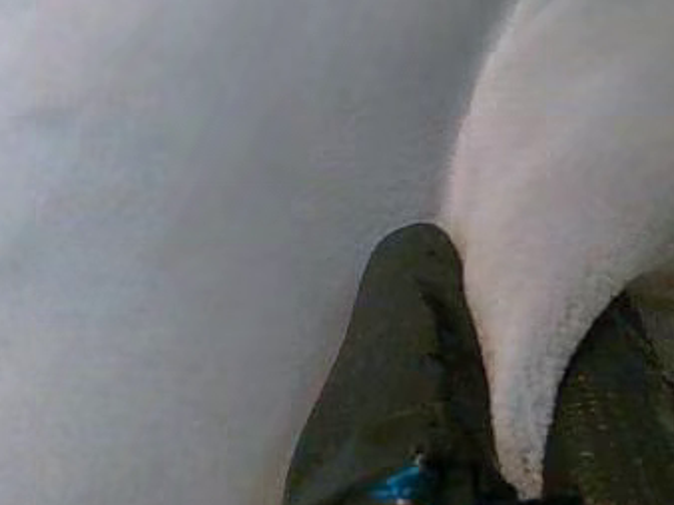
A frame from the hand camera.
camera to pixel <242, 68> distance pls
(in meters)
About 0.117 m
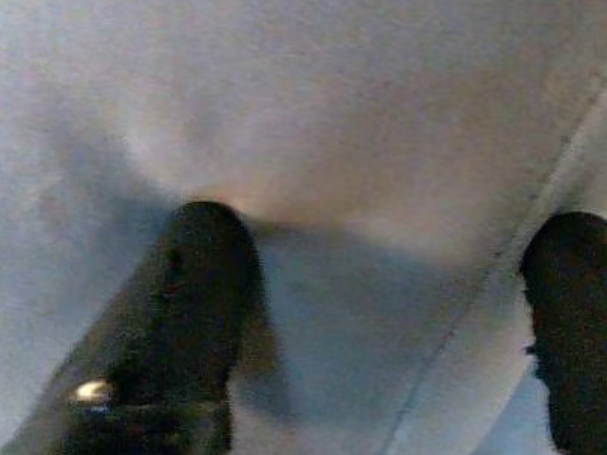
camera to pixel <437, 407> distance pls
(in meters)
About 0.106 m
